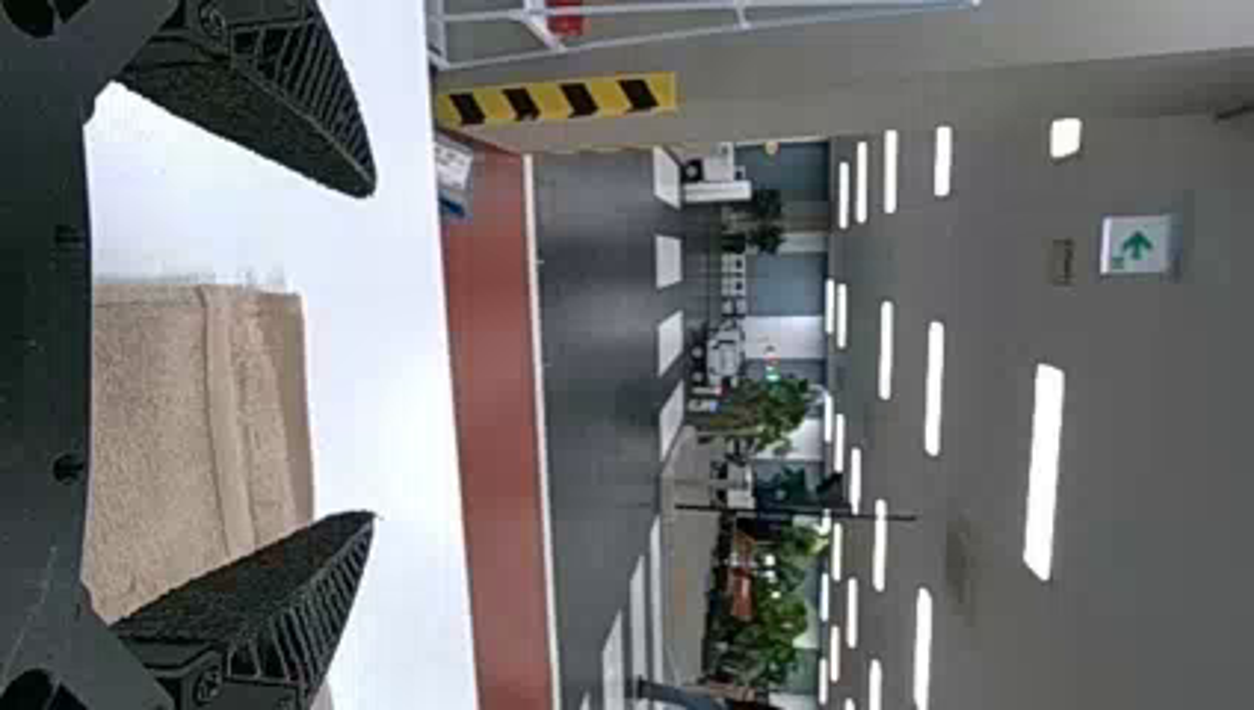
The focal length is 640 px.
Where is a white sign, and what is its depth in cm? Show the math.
Position in the image: (1137, 238)
Endpoints: (1138, 217), (1138, 273)
Size in the image = 273 - 217 = 56 px
Real size ≈ 22.1 cm
Distance from the camera = focal length * real size / size in the image = 640 * 22.1 / 56 = 252.6 cm
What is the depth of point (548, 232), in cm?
333.6
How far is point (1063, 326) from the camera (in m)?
3.504
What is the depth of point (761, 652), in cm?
961.7
